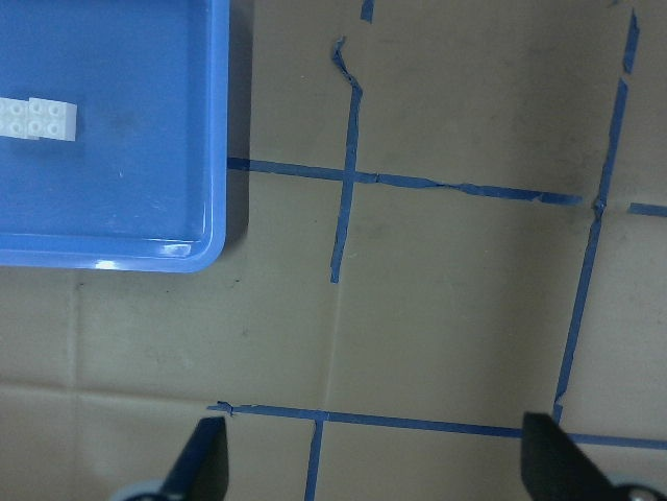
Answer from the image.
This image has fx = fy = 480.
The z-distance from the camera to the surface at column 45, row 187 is 0.443 meters.
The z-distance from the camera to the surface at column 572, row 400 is 0.486 meters.
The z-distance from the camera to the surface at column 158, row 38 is 0.421 meters.
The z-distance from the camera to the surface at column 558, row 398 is 0.486 meters.
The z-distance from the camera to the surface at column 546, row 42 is 0.426 meters.
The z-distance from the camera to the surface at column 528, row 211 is 0.452 meters.
